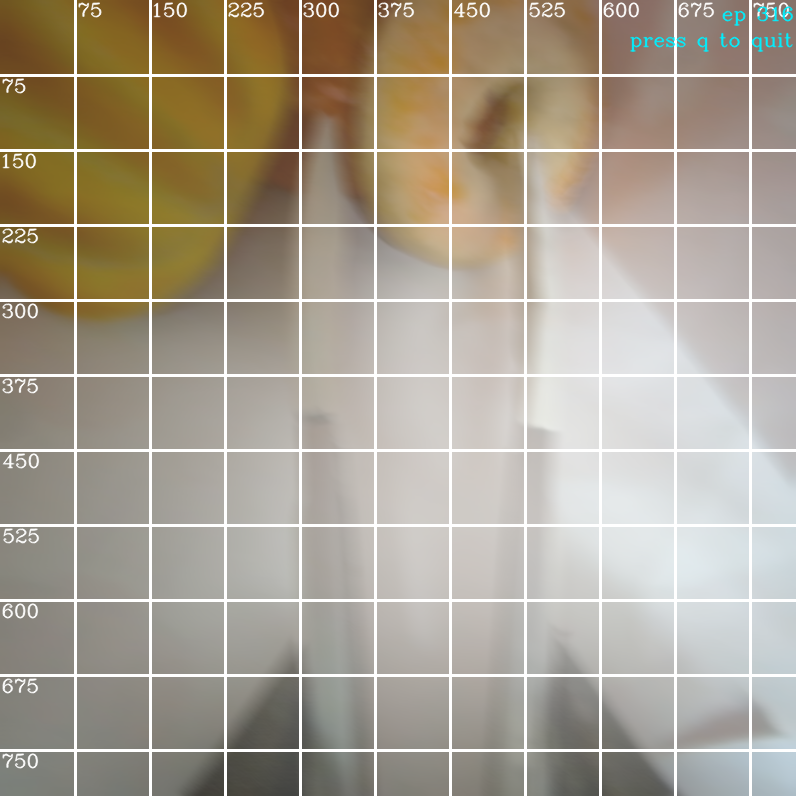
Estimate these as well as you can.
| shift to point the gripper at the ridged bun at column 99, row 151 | Left: 7 centimetres / up: 9 centimetres |
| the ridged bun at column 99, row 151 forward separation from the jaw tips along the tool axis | 4 centimetres |
